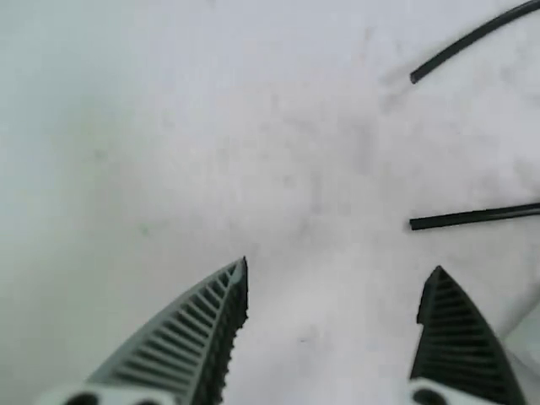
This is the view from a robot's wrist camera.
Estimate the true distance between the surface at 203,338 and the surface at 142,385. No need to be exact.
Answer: 18 mm
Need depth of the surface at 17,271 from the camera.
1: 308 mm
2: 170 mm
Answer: 2
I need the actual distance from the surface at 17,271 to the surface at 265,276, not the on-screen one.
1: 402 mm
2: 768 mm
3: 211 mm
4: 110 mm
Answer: 4
